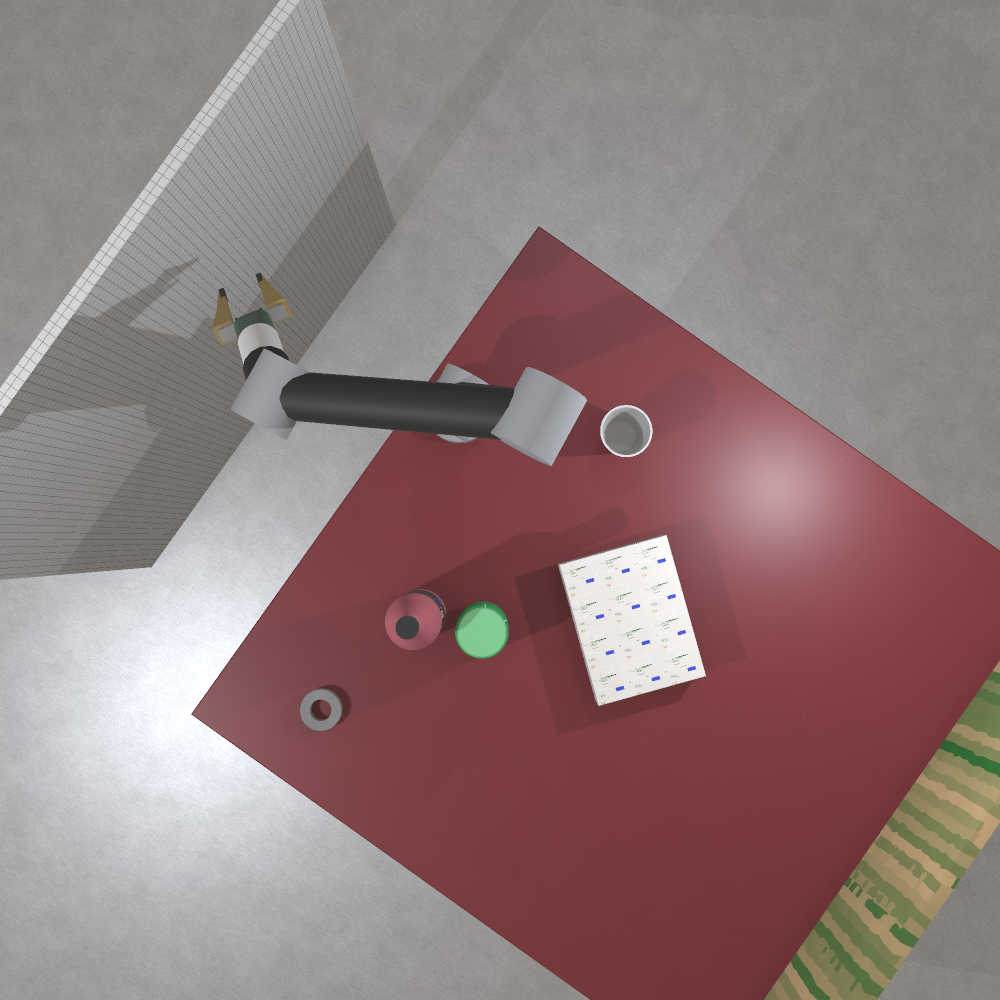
[request] Distance of the bottle located at <415, 619> from the lens?
(A) 2 ft
(B) 6 ft
(C) 3 ft
(D) 1 ft
[reply] (B) 6 ft
[request] Distance of the cup located at <626, 431> from the lens?
(A) 3 ft
(B) 14 ft
(C) 7 ft
[reply] (C) 7 ft
[request] Distance of the box located at <631, 620> from the lens?
(A) 6 ft
(B) 13 ft
(C) 3 ft
[reply] (A) 6 ft
[request] Distance of pixel <326, 300> from the lens?
(A) 13 ft
(B) 9 ft
[reply] (B) 9 ft
[request] Distance of pixel <628, 631> from the lens?
(A) 14 ft
(B) 29 ft
(C) 62 ft
(D) 6 ft
[reply] (D) 6 ft
